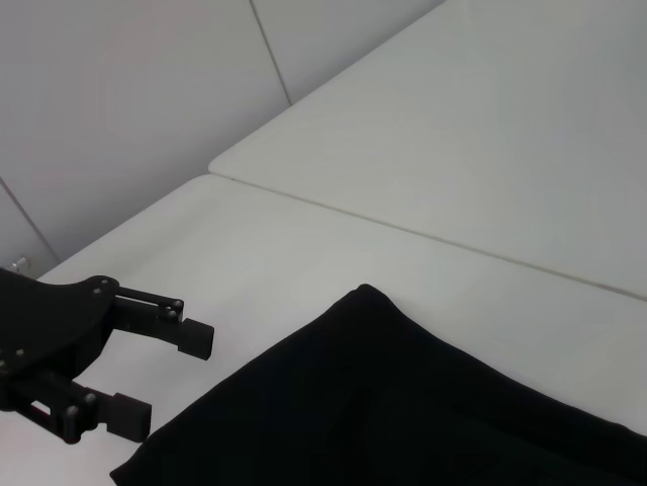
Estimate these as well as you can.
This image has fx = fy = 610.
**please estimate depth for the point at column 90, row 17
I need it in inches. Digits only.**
28.8

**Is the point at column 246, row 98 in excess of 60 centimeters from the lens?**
yes

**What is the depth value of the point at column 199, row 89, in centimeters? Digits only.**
83.6

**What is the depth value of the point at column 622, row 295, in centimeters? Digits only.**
39.8

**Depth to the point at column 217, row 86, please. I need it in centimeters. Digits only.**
84.9

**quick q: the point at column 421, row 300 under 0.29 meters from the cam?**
no

